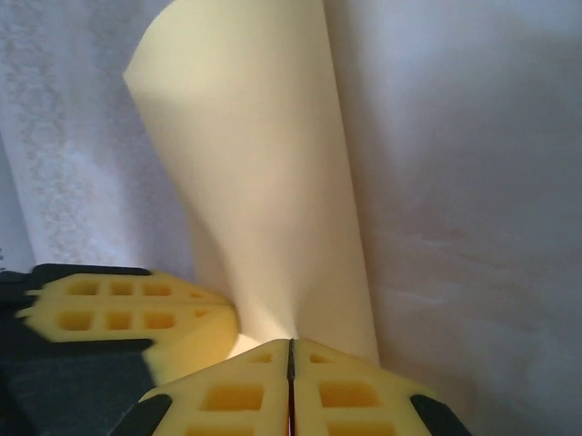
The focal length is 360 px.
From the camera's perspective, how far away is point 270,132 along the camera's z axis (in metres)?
0.10

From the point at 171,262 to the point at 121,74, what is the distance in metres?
0.09

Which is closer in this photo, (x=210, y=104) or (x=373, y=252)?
(x=373, y=252)

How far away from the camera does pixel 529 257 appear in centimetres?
6.0

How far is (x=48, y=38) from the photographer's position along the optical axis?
0.23m

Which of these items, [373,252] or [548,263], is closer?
[548,263]

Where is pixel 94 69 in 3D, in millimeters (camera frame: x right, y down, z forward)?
(-102, -79, 184)

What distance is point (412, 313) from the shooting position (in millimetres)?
80

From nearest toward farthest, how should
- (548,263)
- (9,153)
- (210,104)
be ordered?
(548,263)
(210,104)
(9,153)

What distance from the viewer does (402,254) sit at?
0.08 m

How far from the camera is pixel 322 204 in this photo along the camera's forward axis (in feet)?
0.30

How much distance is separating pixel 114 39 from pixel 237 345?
0.469 ft

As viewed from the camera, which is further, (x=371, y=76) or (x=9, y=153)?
(x=9, y=153)

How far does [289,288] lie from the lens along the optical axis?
4.19 inches

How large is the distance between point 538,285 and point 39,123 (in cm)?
37.2

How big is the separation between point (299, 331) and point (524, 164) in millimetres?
73

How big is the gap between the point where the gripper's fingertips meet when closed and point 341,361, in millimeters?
21

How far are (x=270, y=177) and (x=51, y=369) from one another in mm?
75

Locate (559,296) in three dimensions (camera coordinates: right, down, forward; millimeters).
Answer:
(44, 12, 58)

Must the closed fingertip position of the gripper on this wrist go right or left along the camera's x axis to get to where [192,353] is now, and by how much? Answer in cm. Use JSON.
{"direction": "left", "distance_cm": 3.1}

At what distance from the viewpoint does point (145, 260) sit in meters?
0.20

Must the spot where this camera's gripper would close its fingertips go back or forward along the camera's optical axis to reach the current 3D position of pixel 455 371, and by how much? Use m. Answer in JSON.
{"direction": "back", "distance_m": 0.018}

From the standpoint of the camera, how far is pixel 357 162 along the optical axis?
8.1 cm

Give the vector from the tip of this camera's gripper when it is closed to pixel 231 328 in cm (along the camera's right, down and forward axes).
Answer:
(-2.2, 0.3, 3.6)

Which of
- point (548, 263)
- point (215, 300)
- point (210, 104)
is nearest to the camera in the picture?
point (548, 263)

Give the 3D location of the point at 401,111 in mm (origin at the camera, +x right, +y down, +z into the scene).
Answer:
(22, -22, 70)

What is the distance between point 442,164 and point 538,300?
2.9 centimetres
